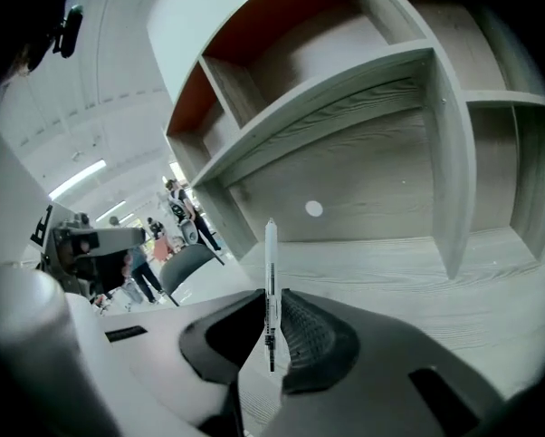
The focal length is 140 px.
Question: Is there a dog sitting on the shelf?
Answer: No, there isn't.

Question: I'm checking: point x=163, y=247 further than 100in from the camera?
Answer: yep

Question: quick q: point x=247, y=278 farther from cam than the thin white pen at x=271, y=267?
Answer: yep

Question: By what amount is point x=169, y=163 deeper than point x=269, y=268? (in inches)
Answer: Just about 125.6in.

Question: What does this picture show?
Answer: A wide-angle view from a gripper shows its dark fingers pinching a pen near pale wooden shelves, with people and a chair in a bright room behind.

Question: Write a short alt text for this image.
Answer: A gripper holds a slim pen upright in front of wooden shelving.

